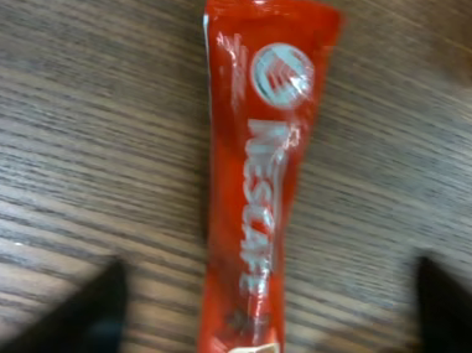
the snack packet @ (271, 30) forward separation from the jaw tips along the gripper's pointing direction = 0.029 metres
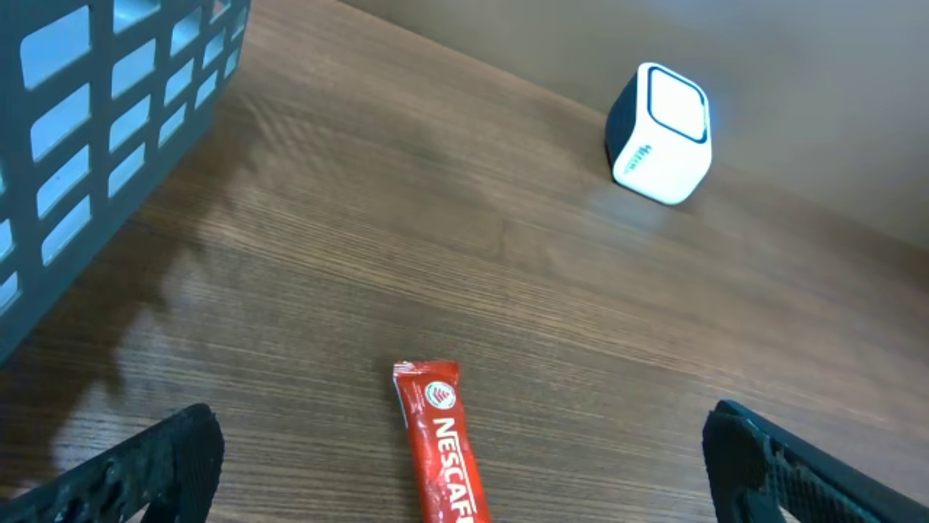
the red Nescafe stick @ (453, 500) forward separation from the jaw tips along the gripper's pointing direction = 0.056 metres
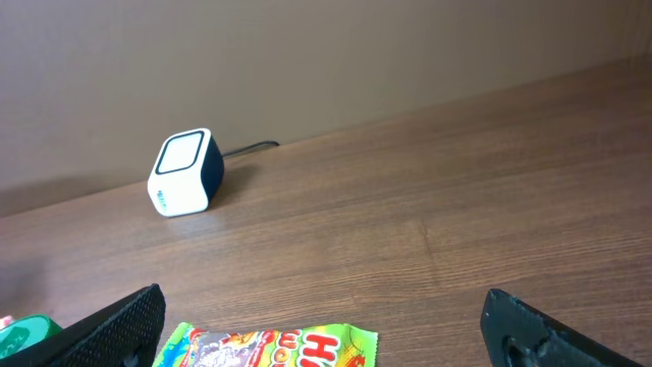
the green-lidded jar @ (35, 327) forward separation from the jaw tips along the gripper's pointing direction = 0.102 metres
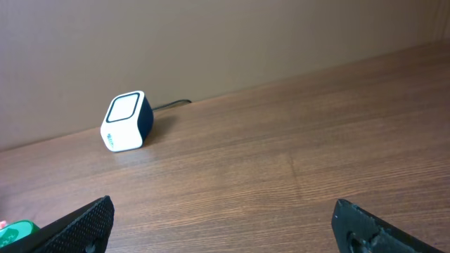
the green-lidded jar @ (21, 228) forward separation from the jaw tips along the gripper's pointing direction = 0.101 metres
